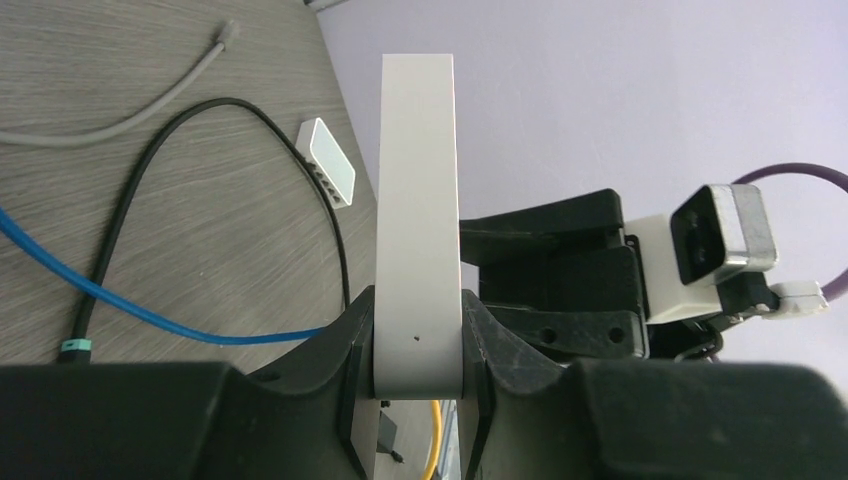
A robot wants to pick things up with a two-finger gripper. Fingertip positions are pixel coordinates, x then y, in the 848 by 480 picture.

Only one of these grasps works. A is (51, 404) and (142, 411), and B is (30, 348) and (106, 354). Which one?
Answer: B

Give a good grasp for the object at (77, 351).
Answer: [[41, 301], [100, 382]]

